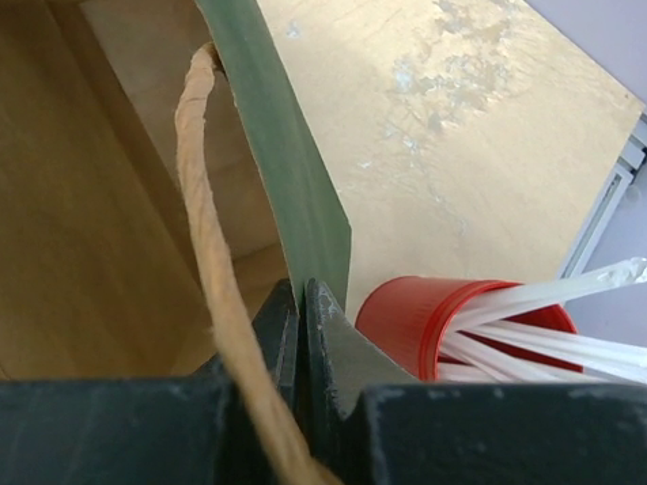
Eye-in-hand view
Operator: How much distance separates the camera from point <332, 371>?
Robot: approximately 84 millimeters
Operator: Which is the far one, point <415, 37> or point <601, 238>?
Robot: point <601, 238>
Operator: how far away is point <555, 106> from the camera in this shot
Robot: approximately 535 millimeters
Operator: Find the depth of point <426, 398>.
Robot: approximately 34 millimeters
